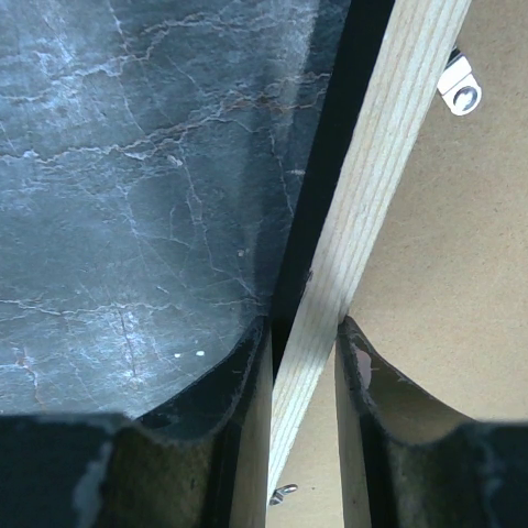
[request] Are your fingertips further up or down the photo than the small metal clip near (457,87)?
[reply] Down
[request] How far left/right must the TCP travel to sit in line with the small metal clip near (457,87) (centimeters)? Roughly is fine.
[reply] Right: 4 cm
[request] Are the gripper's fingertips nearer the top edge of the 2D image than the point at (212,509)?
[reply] Yes
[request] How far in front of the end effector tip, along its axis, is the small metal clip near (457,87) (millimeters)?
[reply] 20 mm
